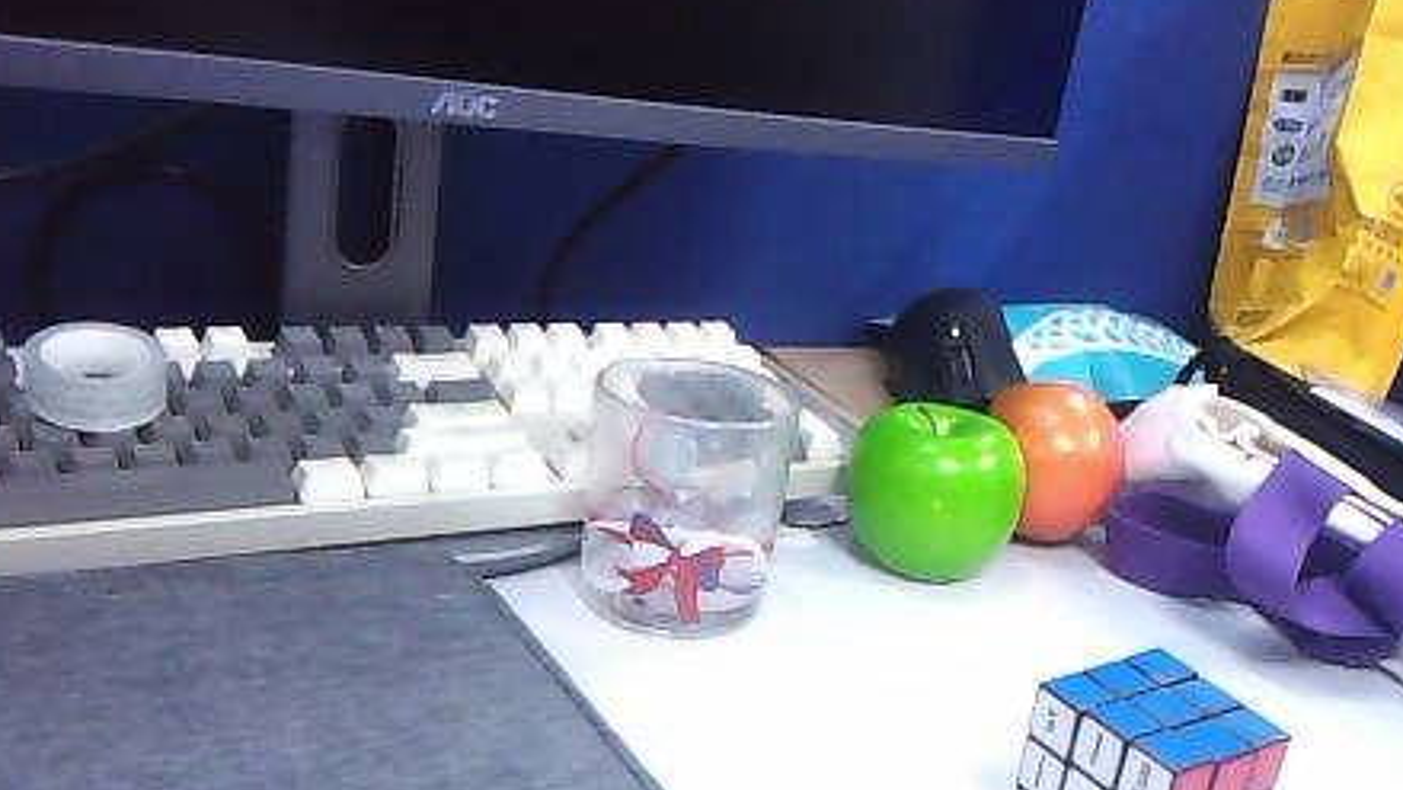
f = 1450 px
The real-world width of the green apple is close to 7.5 centimetres.
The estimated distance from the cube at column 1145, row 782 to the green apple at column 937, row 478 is 22.3 centimetres.
